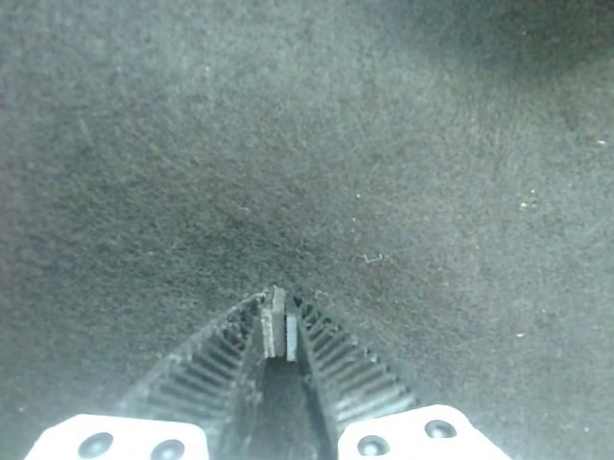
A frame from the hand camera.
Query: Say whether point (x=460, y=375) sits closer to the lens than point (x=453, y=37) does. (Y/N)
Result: N
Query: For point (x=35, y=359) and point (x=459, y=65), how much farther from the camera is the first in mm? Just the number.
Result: 30
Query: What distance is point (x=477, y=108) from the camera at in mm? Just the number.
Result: 110
